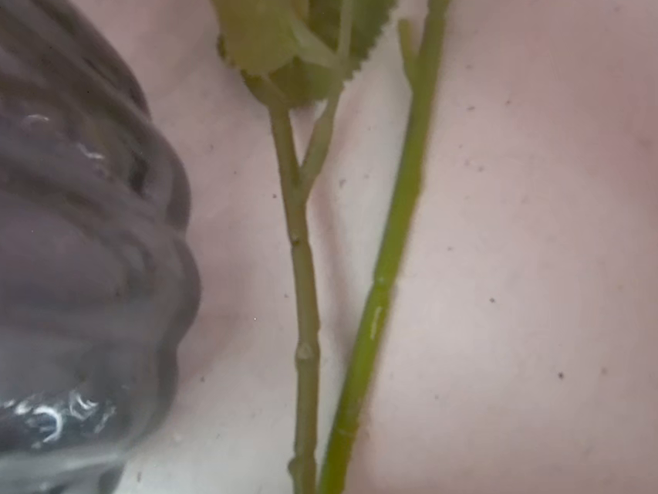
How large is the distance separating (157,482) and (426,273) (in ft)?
0.22

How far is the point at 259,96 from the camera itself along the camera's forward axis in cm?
11.4

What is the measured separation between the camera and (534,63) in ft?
0.38

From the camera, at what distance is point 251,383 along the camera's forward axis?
0.345ft

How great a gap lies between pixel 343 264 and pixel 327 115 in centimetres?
3.1

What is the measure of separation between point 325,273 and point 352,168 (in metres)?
0.02

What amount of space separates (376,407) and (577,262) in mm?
50

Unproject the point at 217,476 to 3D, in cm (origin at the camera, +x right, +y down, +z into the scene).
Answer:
(-2.3, 4.4, 10.2)

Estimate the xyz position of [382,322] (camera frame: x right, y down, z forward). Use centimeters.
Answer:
(1.0, 1.5, 10.7)

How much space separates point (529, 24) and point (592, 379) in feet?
0.23

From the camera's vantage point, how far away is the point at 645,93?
0.12 metres

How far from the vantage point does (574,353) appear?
10.6 centimetres

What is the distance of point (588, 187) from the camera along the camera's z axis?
11.2 centimetres

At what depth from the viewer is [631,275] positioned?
4.28 inches

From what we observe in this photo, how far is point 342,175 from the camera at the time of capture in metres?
0.11

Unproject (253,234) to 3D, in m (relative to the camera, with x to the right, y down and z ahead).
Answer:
(-0.017, -0.002, 0.109)

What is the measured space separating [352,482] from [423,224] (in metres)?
0.05

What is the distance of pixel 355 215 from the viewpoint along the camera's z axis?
0.362 feet
